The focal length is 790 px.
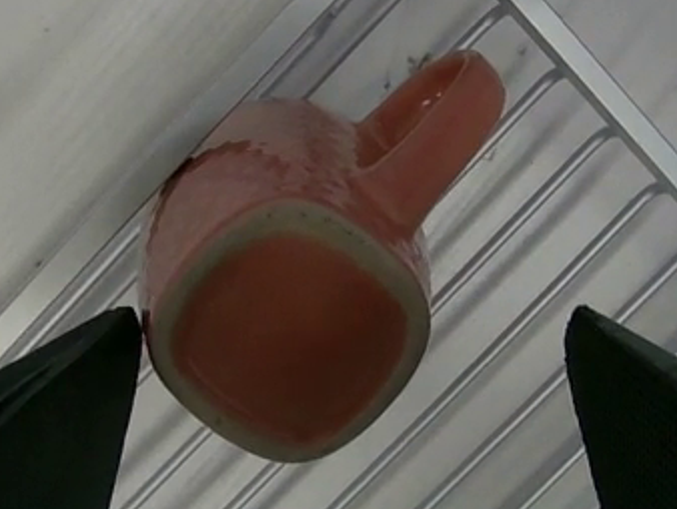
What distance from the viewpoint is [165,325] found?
131mm

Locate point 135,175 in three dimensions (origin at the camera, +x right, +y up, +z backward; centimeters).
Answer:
(-6.6, 2.6, -25.7)

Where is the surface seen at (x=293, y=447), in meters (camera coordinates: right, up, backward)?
(-0.008, -0.034, -0.139)

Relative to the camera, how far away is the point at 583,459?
0.304 m

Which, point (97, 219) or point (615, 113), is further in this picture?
point (97, 219)

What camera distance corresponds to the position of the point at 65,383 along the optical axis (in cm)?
11.7

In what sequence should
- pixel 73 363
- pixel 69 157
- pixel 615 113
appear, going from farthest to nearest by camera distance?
1. pixel 69 157
2. pixel 615 113
3. pixel 73 363

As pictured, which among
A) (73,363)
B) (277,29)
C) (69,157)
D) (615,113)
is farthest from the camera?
(69,157)

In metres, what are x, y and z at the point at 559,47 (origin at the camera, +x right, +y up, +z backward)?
(0.055, 0.052, -0.193)

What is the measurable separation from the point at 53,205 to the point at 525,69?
0.534 feet

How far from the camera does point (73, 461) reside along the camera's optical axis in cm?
11.9

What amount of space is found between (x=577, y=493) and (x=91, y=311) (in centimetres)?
19.5

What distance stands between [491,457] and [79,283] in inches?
6.40

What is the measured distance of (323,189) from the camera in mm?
135

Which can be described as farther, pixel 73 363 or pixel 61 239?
pixel 61 239

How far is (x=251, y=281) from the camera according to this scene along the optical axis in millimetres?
131

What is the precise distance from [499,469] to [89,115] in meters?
0.195

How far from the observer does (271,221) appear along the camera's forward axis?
129mm

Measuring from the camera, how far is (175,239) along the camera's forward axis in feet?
0.457

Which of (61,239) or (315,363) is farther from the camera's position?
(61,239)

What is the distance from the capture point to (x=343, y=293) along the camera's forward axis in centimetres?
13.3

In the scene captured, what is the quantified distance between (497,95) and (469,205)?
0.108 metres

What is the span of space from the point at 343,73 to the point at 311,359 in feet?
0.469
